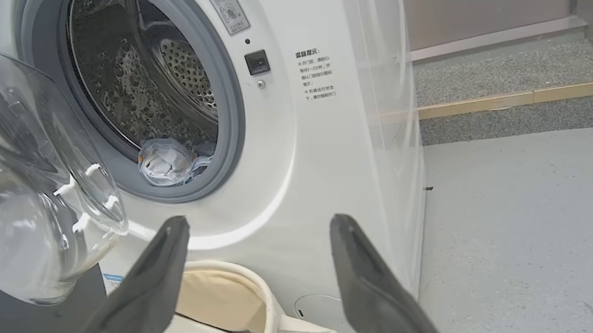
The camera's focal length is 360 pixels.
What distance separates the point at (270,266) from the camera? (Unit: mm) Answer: About 532 millimetres.
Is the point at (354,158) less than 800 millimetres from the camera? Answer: Yep.
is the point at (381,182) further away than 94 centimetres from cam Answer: Nope.
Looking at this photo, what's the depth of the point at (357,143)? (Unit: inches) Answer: About 14.8 inches.
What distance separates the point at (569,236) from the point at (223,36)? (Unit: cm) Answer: About 73.1 centimetres.
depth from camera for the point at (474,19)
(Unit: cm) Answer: About 118.1 centimetres.
